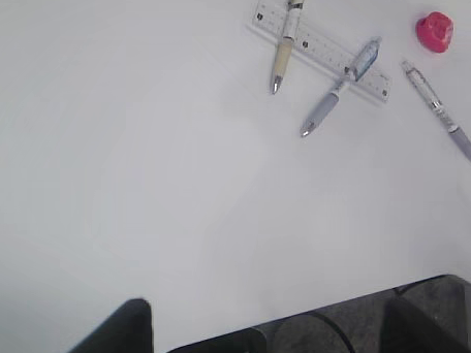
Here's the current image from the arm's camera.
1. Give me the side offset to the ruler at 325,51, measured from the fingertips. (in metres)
Right by 0.061 m.
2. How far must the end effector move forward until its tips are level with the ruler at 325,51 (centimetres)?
42.5 cm.
